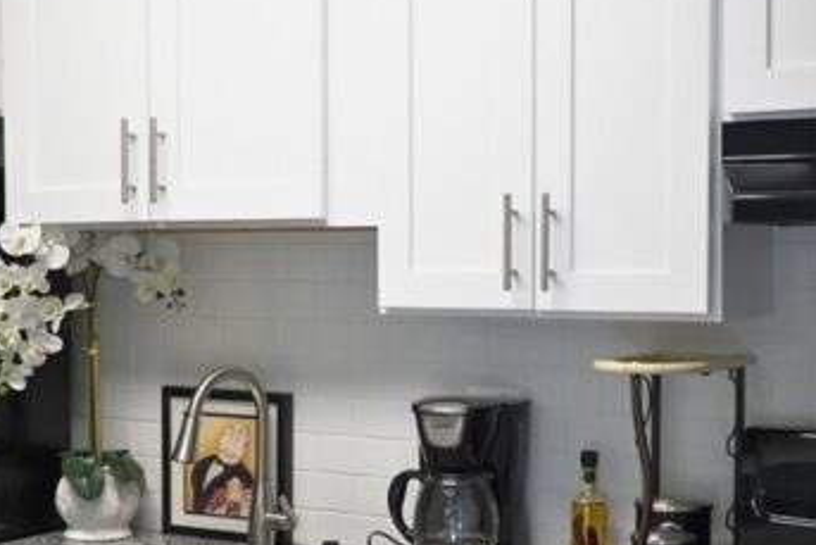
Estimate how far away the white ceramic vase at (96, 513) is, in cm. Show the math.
Edge pixels: (55, 505), (141, 505)
Actual size: about 18.9 cm
Size in pixels = 141 - 55 = 86 px
Focal length: about 1490 px
Depth = focal length * actual size / size in pixels = 1490 * 18.9 / 86 = 327.5 cm
